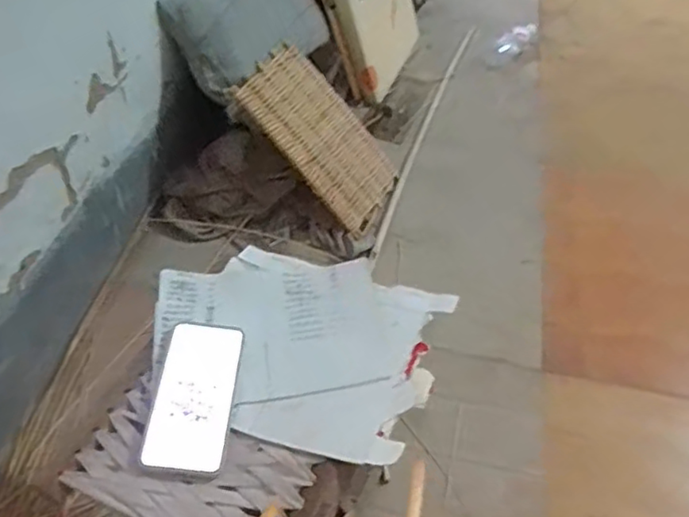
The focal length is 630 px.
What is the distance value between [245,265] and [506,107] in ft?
3.303

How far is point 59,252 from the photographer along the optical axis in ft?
3.047

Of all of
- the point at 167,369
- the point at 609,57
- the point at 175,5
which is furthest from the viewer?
the point at 609,57

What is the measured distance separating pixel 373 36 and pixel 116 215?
28.54 inches

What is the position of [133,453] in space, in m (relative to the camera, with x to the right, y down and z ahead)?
(-0.199, 0.184, 0.597)

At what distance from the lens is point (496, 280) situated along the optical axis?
1138 mm

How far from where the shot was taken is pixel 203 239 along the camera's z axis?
1183 mm

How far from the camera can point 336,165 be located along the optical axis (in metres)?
1.205

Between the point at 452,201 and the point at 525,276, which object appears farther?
the point at 452,201

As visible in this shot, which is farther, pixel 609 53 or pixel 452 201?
pixel 609 53

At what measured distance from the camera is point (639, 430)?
3.117 ft

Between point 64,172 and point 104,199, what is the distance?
0.408ft

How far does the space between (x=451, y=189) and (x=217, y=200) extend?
0.474 metres

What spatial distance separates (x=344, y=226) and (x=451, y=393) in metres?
0.391

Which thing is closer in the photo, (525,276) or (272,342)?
(272,342)

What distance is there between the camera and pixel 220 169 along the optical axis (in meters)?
1.215

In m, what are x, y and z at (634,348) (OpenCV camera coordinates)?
(0.479, 0.149, 1.046)

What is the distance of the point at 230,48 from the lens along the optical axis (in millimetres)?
1179

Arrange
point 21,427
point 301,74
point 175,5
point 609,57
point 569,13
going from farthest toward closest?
point 569,13 → point 609,57 → point 301,74 → point 175,5 → point 21,427

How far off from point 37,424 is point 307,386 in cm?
50.1

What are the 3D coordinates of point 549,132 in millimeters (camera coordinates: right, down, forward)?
(476, -292, 1469)

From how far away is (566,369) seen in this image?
101.4 cm

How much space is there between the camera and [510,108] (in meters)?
1.528
